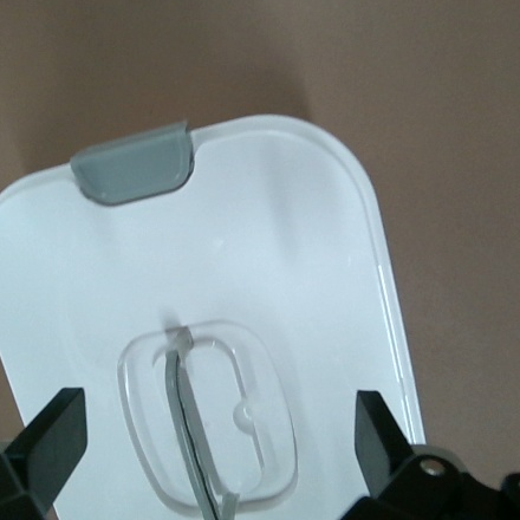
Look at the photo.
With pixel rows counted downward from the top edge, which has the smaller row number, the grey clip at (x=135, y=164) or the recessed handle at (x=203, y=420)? The grey clip.
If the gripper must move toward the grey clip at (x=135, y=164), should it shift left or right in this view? Left.
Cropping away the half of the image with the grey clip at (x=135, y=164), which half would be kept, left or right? Right.
